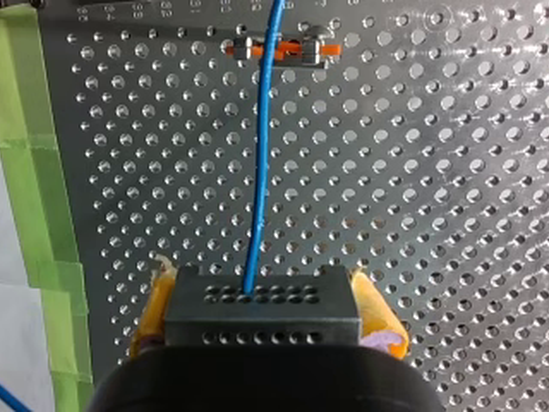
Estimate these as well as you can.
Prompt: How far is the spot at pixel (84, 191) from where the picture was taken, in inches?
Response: Roughly 15.3 in.

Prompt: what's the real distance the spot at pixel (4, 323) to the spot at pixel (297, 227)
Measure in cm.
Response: Roughly 27.8 cm.

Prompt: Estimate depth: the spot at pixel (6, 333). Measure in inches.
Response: Roughly 17.6 in.

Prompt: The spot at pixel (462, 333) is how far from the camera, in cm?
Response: Roughly 37.9 cm.

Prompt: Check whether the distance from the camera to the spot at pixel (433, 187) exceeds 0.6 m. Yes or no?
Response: No.

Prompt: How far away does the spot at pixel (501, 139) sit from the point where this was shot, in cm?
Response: Roughly 33.3 cm.

